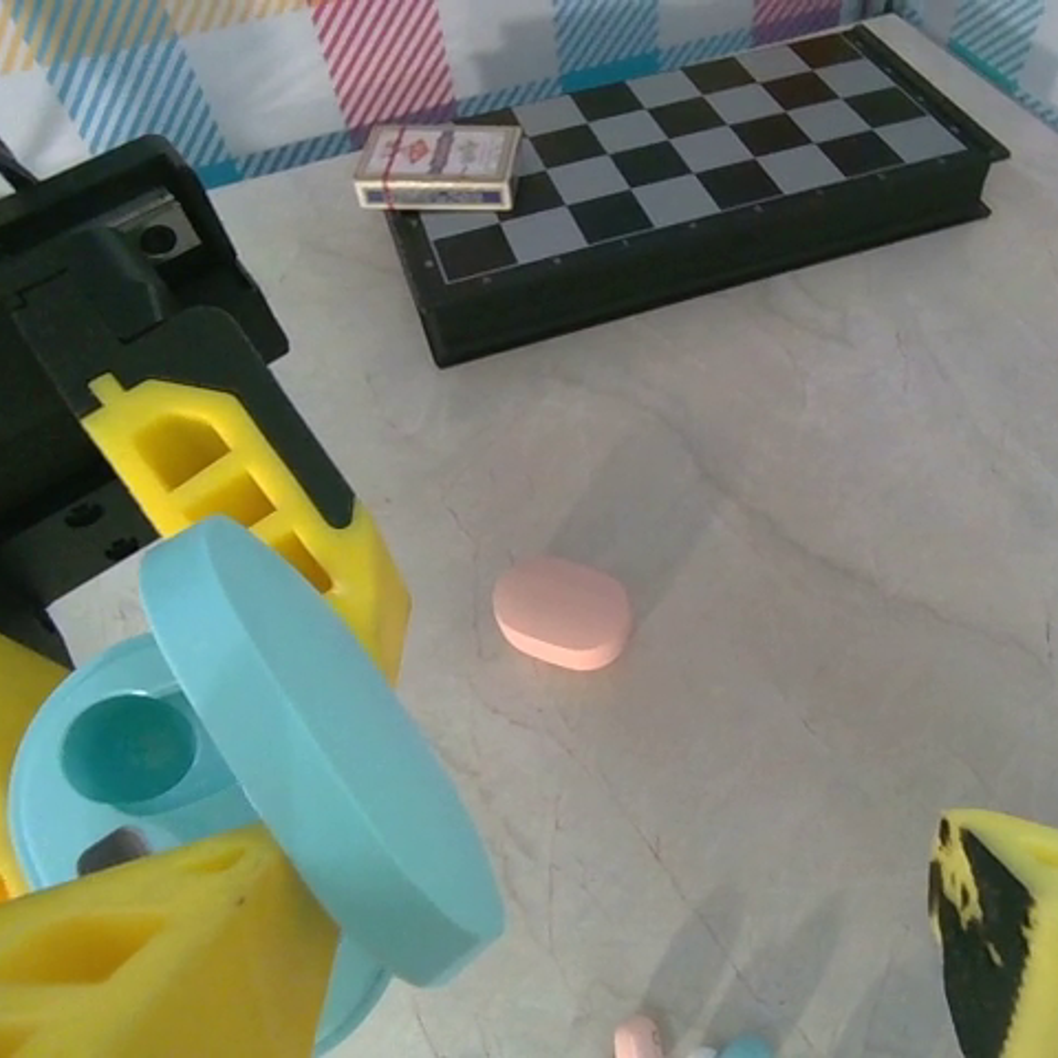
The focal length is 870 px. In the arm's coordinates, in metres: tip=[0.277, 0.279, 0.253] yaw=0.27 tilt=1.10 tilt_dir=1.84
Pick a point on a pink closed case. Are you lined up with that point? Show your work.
Pink closed case: at (563, 613)
Where the gripper would land if lowered vertically: below the picture
Error right in the picture: about -0.028 m
Error up in the picture: about 0.162 m
Picture right, in the arm's axes = (cos(yaw), sin(yaw)) = (cos(0.27), sin(0.27)) = (0.964, 0.267)
Picture up, in the arm's axes = (-sin(yaw), cos(yaw)) = (-0.267, 0.964)
Move = error right * picture right + error up * picture up = -0.028 * (0.964, 0.267) + 0.162 * (-0.267, 0.964) = (-0.070, 0.149) m
Target = tip + move = (0.277, 0.279) + (-0.070, 0.149) = (0.207, 0.428) m
Length of the move = sqrt((-0.070)^2 + 0.149^2) = 0.165 m
Lined up (within 0.02 m)? 0.165 >= 0.02, so no
